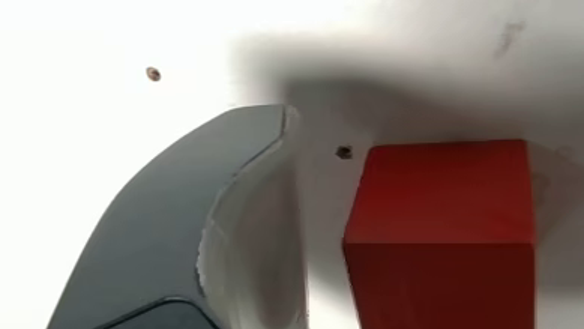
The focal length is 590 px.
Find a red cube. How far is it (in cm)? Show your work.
Position in the image: (445, 248)
Edge pixels: (344, 249), (533, 249)
Size in pixels = 533 - 344 = 189 px
True size: about 3.7 cm
Distance = focal length * true size / size in pixels = 590 * 3.7 / 189 = 11.6 cm
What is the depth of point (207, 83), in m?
0.163
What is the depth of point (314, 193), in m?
0.175
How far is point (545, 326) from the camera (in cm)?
18.1
